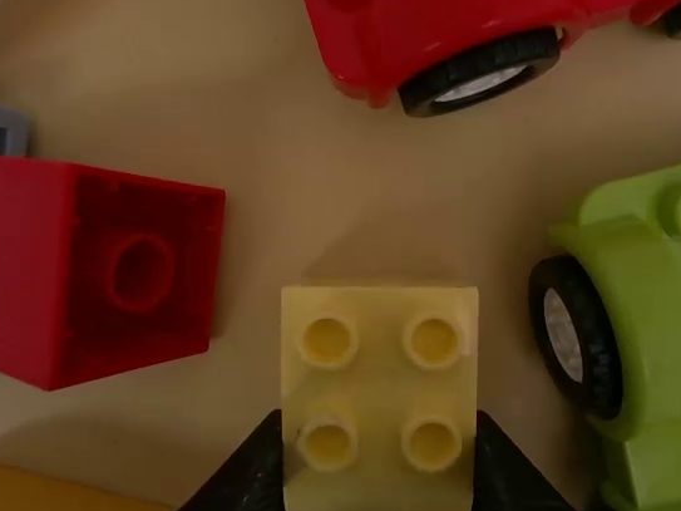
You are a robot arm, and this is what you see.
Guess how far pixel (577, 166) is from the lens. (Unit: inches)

Depth: 3.8 inches.

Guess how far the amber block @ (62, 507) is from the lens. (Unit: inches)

Depth: 3.9 inches.

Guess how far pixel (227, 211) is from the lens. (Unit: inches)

Depth: 4.0 inches.

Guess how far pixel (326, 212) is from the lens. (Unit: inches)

Depth: 4.0 inches.

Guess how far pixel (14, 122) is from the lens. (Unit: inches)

Depth: 3.9 inches.

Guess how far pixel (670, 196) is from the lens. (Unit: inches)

Depth: 3.0 inches.

